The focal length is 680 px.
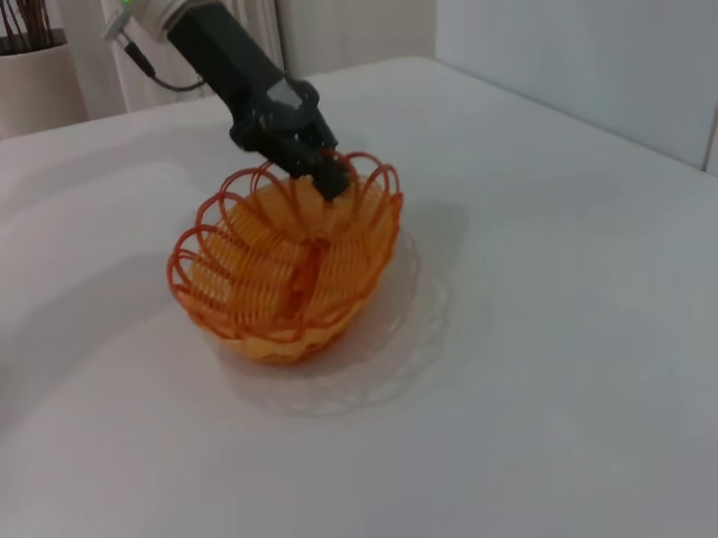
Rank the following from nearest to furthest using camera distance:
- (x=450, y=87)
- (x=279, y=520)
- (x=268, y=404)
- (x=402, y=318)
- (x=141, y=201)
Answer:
(x=279, y=520)
(x=268, y=404)
(x=402, y=318)
(x=141, y=201)
(x=450, y=87)

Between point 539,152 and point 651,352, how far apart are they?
25.9cm

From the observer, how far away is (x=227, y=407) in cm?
33.3

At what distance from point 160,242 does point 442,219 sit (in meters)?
0.199

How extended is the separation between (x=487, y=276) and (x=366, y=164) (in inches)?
7.66

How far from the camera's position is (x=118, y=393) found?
34.8cm

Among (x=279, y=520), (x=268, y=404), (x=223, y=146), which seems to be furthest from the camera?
(x=223, y=146)

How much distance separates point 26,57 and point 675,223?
1.475 metres

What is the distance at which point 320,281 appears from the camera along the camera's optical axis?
1.294 feet

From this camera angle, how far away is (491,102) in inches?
26.57

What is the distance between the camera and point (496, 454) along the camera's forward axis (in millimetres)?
295

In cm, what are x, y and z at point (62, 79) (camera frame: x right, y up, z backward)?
(-69.3, 43.7, -156.3)

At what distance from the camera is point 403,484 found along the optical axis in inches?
11.21

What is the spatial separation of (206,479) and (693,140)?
1.403 feet

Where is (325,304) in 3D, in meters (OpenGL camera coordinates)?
(-0.022, -0.019, -0.374)

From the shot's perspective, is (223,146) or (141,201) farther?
(223,146)

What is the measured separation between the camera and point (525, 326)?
36.8 cm

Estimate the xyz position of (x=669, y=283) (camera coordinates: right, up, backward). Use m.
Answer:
(0.173, -0.007, -0.393)

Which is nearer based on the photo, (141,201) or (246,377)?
(246,377)

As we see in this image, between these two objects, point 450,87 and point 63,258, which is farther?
point 450,87

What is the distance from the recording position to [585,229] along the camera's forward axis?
1.478 ft

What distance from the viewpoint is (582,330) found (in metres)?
0.361

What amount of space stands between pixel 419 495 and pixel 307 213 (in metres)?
0.207
